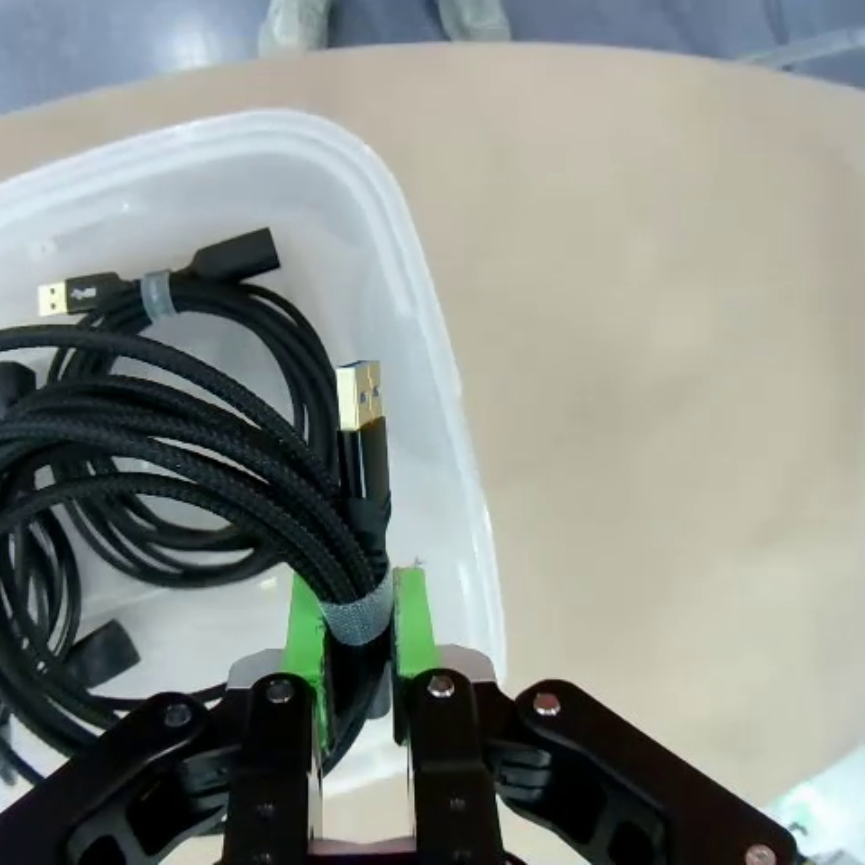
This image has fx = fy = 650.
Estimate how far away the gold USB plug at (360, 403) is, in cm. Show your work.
Actual span: about 1.2 cm
Edges: (357, 363), (362, 426)
Span in pixels = sqrt((362 - 357)^2 + (426 - 363)^2) = 63 px
Distance from the camera = focal length * actual span / span in pixels = 650 * 1.2 / 63 = 12.4 cm
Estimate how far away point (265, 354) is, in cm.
27.3
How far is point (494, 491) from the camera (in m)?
0.320
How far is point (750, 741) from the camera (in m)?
0.422
